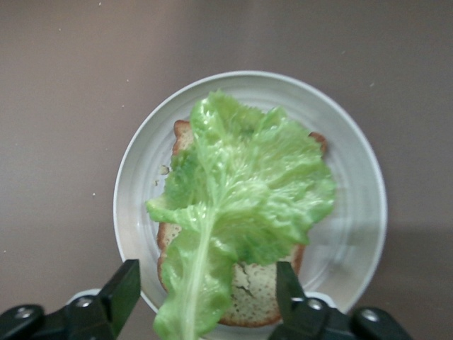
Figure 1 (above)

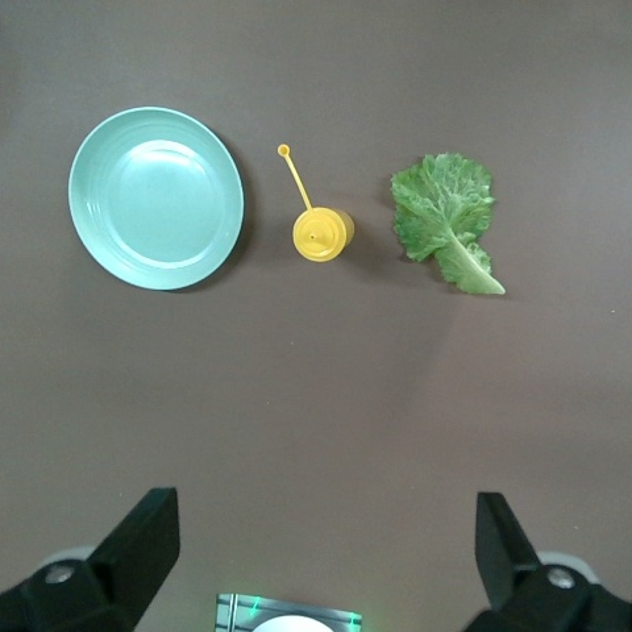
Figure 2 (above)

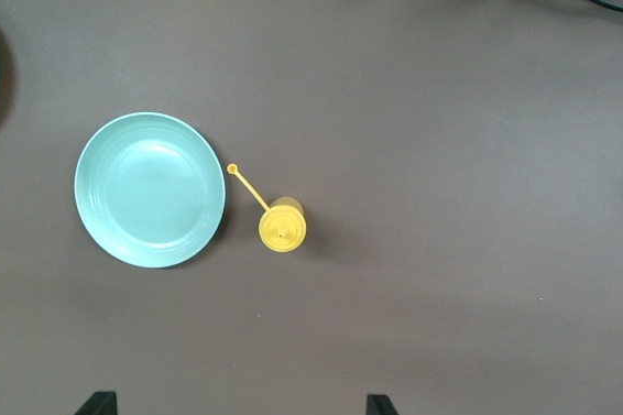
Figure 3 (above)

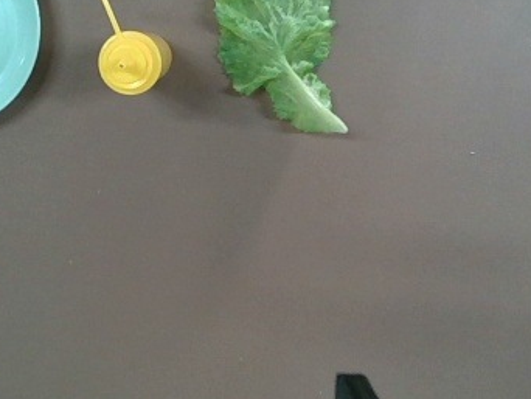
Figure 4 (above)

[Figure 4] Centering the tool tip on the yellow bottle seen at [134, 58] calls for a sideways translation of 0.04 metres to the left.
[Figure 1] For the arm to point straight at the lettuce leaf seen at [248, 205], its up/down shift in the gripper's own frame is 0.04 metres up.
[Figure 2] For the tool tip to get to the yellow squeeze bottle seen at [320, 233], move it 0.02 metres to the left, 0.10 metres up and 0.29 metres forward.
